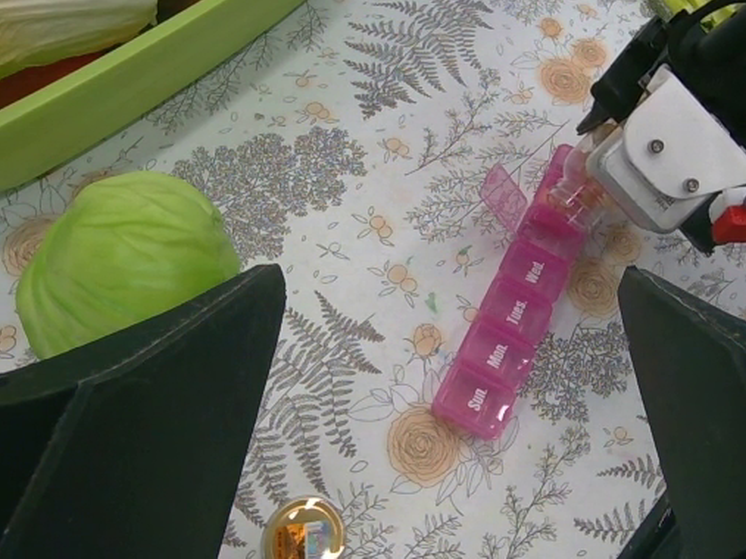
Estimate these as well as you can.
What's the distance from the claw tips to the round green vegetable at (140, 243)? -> About 0.157m from the round green vegetable at (140, 243).
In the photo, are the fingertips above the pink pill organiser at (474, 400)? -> Yes.
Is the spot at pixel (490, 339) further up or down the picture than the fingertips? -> The spot at pixel (490, 339) is further down in the picture.
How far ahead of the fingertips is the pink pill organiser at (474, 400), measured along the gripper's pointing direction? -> Still 0.036m.
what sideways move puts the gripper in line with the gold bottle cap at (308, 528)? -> Something like 0.069m left.
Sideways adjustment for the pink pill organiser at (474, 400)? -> Looks like 0.010m right.
